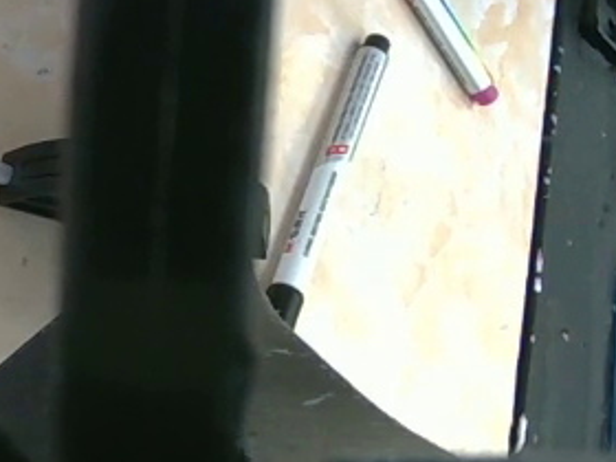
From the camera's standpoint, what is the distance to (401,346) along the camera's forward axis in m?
0.325

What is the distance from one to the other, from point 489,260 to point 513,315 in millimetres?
25

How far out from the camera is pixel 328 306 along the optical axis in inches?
11.80

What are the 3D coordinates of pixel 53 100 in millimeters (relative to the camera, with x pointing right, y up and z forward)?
(-64, 33, 232)

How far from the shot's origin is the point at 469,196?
1.204ft

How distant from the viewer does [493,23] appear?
0.398m

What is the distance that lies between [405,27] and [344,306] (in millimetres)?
110

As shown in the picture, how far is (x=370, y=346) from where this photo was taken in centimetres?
31.3

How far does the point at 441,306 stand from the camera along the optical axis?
344 millimetres

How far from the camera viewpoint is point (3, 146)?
0.219 metres

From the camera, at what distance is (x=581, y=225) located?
0.424 m

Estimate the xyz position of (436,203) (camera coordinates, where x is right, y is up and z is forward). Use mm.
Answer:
(44, 11, 350)

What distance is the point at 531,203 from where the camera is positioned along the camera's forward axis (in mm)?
400

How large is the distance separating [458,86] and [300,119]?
9.3cm

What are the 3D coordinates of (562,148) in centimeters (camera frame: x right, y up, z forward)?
(10.6, 3.6, 42.2)
